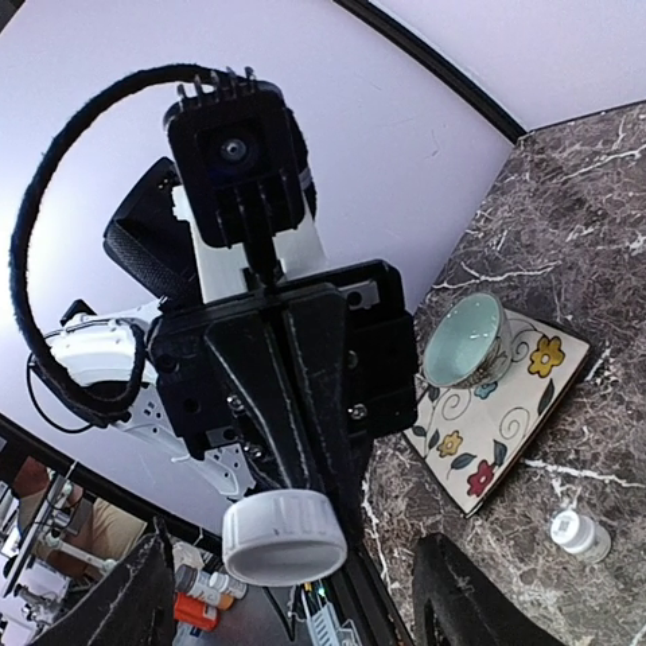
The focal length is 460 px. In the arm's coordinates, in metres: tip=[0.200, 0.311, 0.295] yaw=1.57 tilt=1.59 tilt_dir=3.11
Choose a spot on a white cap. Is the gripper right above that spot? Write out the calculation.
White cap: pixel (284, 539)
Spot straight below the gripper: (292, 558)
Error right in the picture ≈ 0.005 m
Error up in the picture ≈ 0.000 m
Picture right, in the arm's axes = (cos(yaw), sin(yaw)) = (cos(1.57), sin(1.57)) = (0.001, 1.000)
Picture up, in the arm's axes = (-sin(yaw), cos(yaw)) = (-1.000, 0.001)
Move = error right × picture right + error up × picture up = 0.005 × (0.001, 1.000) + 0.000 × (-1.000, 0.001) = (0.000, 0.005) m
New position = tip + move = (0.200, 0.311) + (0.000, 0.005) = (0.200, 0.316) m
Length of the move = √(0.000² + 0.005²) = 0.005 m
Lined up (within 0.02 m)? 0.005 < 0.02, so yes
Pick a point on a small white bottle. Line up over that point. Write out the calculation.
Small white bottle: pixel (575, 532)
Spot straight below the gripper: (292, 558)
Error right in the picture ≈ -0.004 m
Error up in the picture ≈ 0.110 m
Picture right, in the arm's axes = (cos(yaw), sin(yaw)) = (cos(1.57), sin(1.57)) = (0.001, 1.000)
Picture up, in the arm's axes = (-sin(yaw), cos(yaw)) = (-1.000, 0.001)
Move = error right × picture right + error up × picture up = -0.004 × (0.001, 1.000) + 0.110 × (-1.000, 0.001) = (-0.110, -0.004) m
New position = tip + move = (0.200, 0.311) + (-0.110, -0.004) = (0.090, 0.307) m
Length of the move = √((-0.110)² + (-0.004)²) = 0.110 m
Lined up already (within 0.02 m)? 0.110 ≥ 0.02, so no
